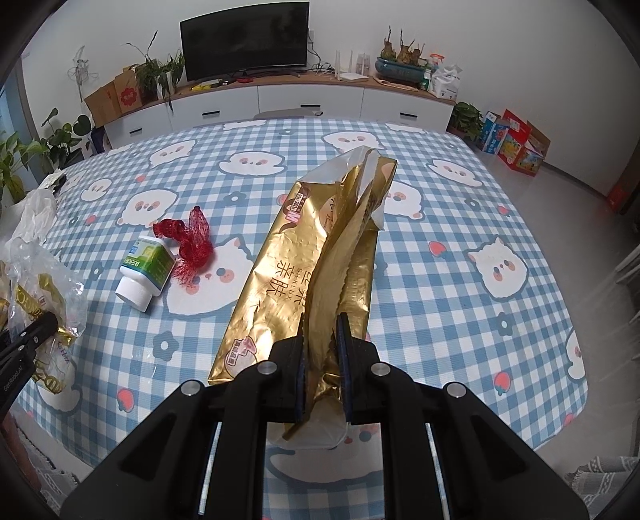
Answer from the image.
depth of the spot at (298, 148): 37.2 centimeters
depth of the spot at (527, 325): 21.1 centimeters
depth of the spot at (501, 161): 149.3 centimeters
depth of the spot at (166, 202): 28.6 centimeters
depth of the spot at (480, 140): 148.1 centimeters
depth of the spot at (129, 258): 18.1 centimeters
